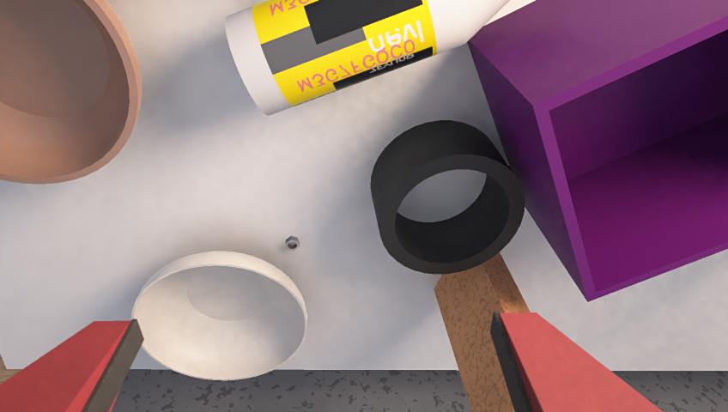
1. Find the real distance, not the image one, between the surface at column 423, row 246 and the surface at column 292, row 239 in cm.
about 9.9 cm
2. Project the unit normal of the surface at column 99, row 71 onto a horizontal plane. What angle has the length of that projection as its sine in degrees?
about 0 deg
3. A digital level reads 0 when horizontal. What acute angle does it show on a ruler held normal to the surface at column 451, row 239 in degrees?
about 0 deg
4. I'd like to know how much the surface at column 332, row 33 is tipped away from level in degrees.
about 17 deg
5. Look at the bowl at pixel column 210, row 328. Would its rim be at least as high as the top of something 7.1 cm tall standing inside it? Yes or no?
no
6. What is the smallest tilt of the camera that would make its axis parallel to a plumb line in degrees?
about 35 deg
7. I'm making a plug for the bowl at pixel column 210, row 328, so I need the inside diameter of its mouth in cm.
about 12.5 cm
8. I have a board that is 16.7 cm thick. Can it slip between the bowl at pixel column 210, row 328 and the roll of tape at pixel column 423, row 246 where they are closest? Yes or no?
no
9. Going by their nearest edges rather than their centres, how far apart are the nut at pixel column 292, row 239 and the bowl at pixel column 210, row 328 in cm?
about 1.6 cm
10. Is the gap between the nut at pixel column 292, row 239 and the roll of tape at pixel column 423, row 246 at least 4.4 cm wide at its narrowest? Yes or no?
yes
